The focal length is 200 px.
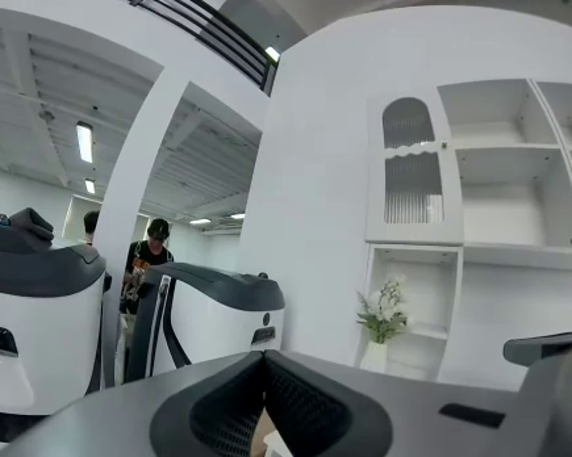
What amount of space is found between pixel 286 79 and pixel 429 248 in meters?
2.17

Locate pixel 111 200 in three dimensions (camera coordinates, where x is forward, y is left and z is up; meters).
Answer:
(0.837, 0.923, 0.184)

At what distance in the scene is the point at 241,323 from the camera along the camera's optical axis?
0.63m

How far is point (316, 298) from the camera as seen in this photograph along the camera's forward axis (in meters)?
0.98

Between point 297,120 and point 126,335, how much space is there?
2.10m

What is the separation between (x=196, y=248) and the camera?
516.4 cm

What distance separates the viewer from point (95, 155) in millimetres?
2305

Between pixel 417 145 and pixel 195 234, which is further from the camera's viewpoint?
pixel 195 234

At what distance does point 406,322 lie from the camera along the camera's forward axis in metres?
0.45

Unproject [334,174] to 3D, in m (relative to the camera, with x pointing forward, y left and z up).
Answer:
(1.153, -0.283, 0.319)

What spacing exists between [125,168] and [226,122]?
1072mm

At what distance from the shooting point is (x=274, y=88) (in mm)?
1997

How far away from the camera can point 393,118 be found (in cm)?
72.2

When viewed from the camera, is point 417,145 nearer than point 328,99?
Yes

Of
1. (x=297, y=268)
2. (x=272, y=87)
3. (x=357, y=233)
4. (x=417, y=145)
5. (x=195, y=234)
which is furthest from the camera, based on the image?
(x=195, y=234)

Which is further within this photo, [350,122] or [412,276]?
[350,122]

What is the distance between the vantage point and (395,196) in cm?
64.2

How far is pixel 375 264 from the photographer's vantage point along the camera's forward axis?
2.158ft

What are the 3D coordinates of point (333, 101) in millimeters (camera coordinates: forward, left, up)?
(1341, -352, 919)

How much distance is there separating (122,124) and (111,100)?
0.39 metres

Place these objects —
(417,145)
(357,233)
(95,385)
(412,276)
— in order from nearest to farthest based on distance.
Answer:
1. (95,385)
2. (417,145)
3. (412,276)
4. (357,233)

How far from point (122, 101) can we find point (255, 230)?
2.01m

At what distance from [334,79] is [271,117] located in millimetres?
669
